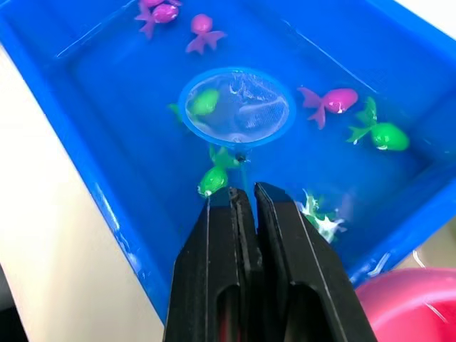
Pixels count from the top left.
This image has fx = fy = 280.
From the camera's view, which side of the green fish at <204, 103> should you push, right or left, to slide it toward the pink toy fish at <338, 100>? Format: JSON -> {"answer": "left"}
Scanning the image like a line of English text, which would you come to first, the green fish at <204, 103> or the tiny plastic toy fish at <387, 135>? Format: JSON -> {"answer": "the green fish"}
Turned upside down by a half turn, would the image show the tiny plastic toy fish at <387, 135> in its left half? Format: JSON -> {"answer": "yes"}
